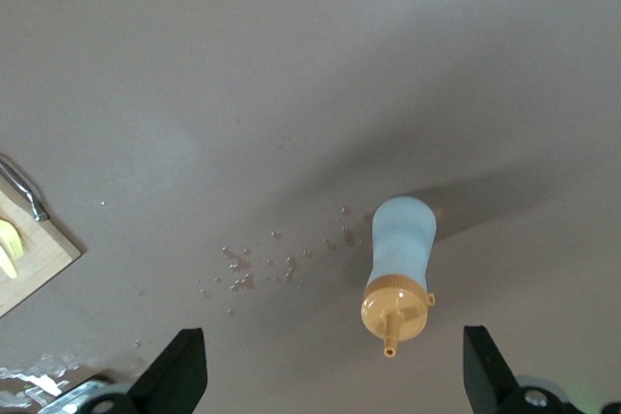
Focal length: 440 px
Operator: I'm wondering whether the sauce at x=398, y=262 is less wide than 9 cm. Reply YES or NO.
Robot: YES
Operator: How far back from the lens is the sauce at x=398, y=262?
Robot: roughly 37.4 cm
